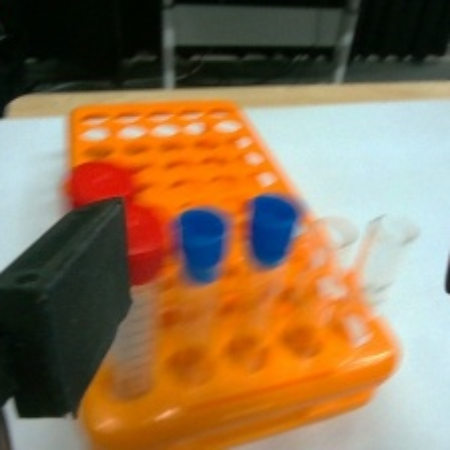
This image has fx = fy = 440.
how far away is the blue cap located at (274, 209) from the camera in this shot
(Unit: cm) 13.3 cm.
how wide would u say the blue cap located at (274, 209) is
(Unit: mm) Probably around 12 mm.
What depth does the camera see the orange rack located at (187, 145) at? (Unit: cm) The orange rack located at (187, 145) sits about 29.0 cm away.
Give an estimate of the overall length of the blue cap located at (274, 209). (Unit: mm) I'd guess 22 mm.
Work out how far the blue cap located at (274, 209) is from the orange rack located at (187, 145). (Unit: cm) 17.0 cm
